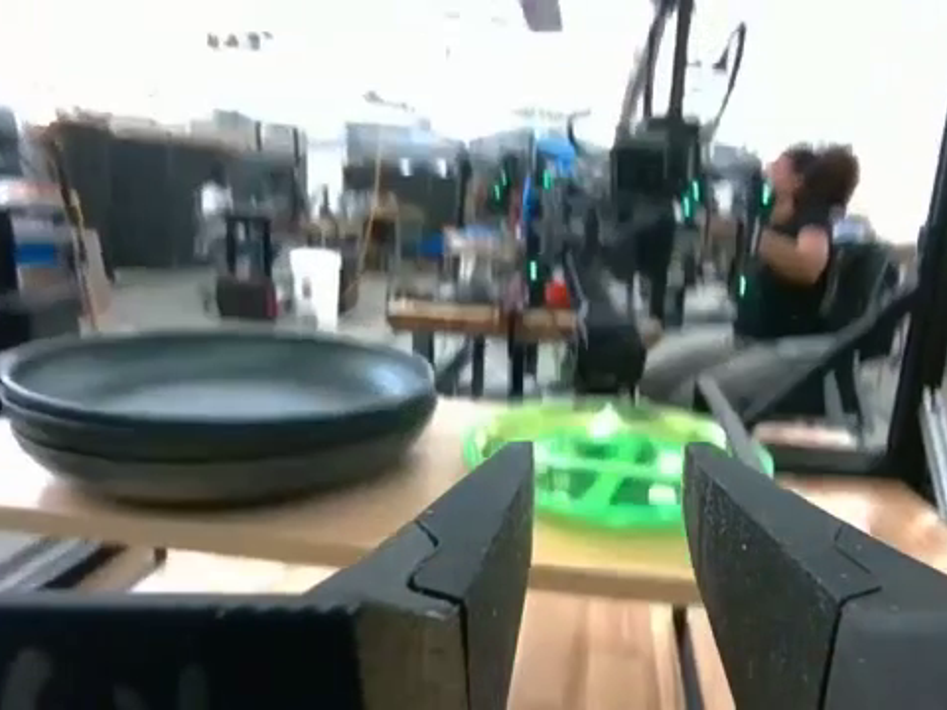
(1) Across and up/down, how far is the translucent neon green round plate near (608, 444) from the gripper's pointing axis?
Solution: Right by 0.7 inches / down by 4.6 inches
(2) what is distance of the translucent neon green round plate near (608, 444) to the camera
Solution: Around 14.7 inches
